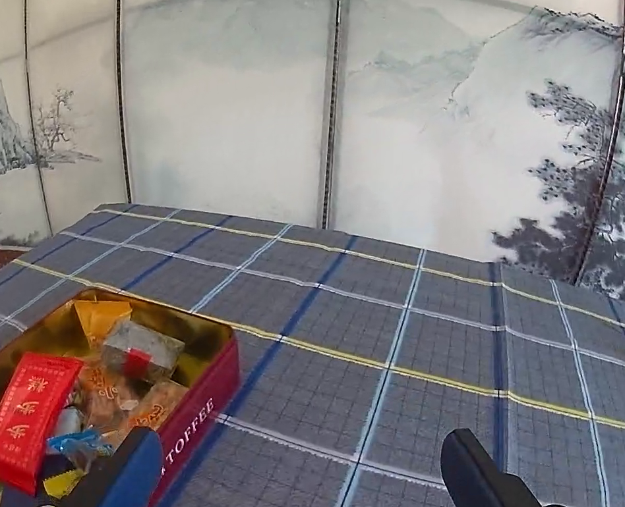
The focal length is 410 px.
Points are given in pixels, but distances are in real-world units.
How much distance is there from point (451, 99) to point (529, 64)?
0.508 ft

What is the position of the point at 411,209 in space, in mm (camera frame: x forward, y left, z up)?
(730, -180, 85)

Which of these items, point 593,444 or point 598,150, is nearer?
point 593,444

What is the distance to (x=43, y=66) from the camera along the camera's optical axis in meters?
0.91

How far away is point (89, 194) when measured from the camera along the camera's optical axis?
101.1 centimetres

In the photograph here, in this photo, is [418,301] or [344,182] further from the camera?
[344,182]

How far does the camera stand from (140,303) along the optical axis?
0.34 metres

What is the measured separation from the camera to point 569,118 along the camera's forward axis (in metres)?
0.56

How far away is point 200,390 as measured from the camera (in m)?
0.25

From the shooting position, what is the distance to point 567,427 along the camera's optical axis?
0.926 ft

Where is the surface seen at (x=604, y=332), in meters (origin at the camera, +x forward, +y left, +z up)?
(0.422, -0.383, -0.085)

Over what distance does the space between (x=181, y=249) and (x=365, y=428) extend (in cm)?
37.2

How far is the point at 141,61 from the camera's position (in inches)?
30.33

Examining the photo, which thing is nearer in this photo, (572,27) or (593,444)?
(593,444)

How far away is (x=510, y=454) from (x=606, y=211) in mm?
554

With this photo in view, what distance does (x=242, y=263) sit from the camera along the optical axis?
1.698 ft

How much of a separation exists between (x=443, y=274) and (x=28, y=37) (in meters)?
1.31

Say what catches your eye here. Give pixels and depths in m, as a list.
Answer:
- blue-grey plaid cloth (397,336): 0.393 m
